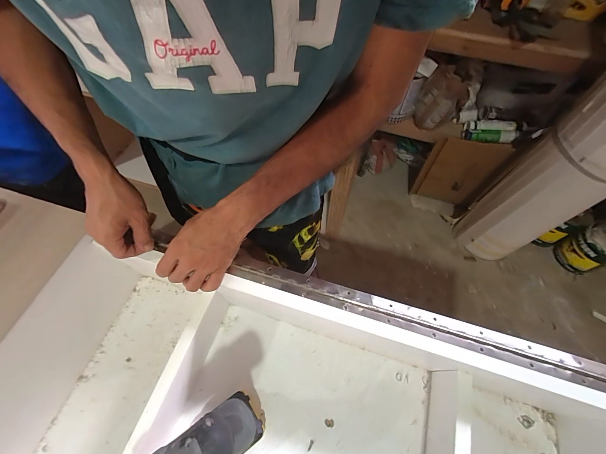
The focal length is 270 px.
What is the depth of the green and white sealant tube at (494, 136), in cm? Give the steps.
Opposite edges: (462, 135), (517, 137)
Physical size ≈ 21.2 cm
Size in the image = √((517 − 462)² + (137 − 135)²) = 55 px
Depth = focal length × physical size ÷ size in the image = 270 × 21.2 ÷ 55 = 104.1 cm
